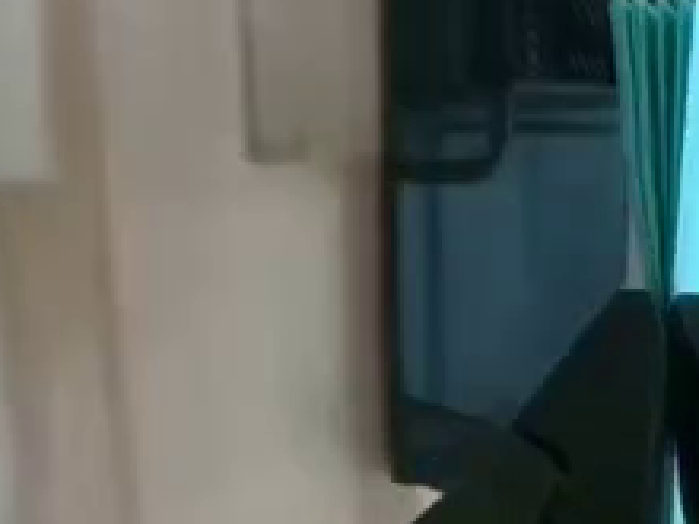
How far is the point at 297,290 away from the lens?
271 mm

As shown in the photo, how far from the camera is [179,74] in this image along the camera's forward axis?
0.252 meters

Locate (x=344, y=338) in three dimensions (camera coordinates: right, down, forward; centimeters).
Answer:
(0.0, 1.9, 27.9)

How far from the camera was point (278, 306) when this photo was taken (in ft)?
0.884

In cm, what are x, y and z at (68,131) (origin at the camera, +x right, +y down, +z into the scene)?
(-5.9, -2.9, 24.2)

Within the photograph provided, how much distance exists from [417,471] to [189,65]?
4.75 inches

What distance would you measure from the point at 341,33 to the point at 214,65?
3.5cm

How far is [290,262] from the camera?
0.270 metres

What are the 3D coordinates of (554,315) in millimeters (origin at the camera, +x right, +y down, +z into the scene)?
(61, 16, 306)

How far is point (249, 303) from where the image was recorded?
10.46 inches

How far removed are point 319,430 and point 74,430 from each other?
0.059m

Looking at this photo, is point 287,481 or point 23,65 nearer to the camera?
point 23,65

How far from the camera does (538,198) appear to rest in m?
0.299

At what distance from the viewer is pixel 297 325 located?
27.2 cm

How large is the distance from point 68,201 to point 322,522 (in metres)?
0.103

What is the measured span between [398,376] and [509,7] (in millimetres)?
106

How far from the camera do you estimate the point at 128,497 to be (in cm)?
25.6

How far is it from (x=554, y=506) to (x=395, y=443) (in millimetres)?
227

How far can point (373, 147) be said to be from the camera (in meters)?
0.278
